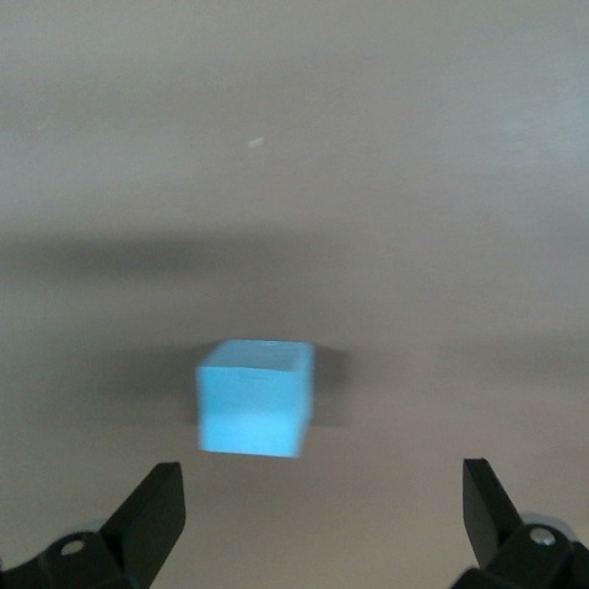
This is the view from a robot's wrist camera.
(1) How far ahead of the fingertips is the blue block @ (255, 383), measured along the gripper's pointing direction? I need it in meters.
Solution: 0.13 m.
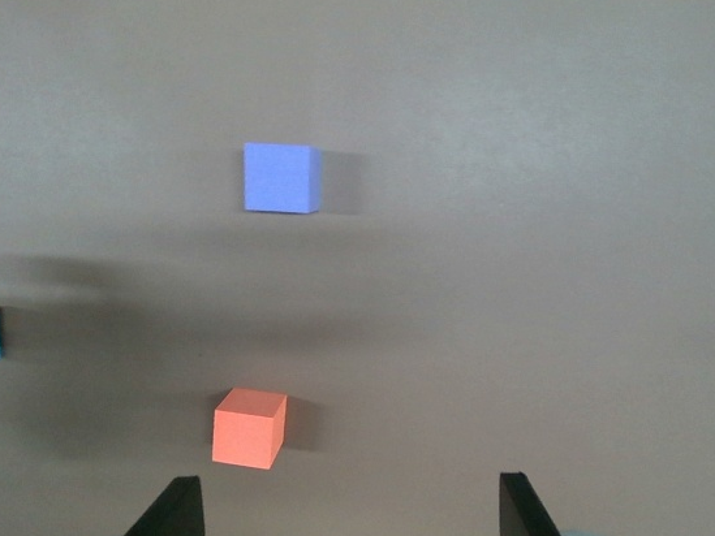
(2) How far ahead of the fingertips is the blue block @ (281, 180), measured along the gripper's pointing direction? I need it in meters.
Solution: 0.31 m.
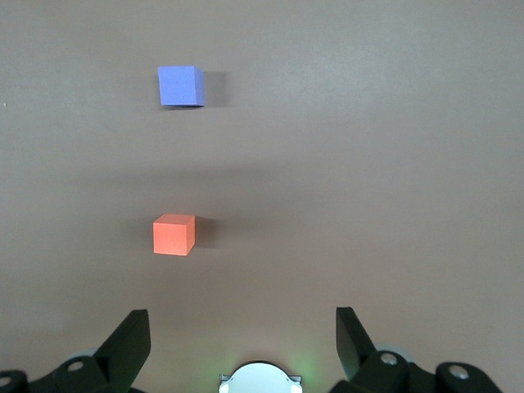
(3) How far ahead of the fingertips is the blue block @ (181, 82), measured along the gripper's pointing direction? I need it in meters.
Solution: 0.37 m.
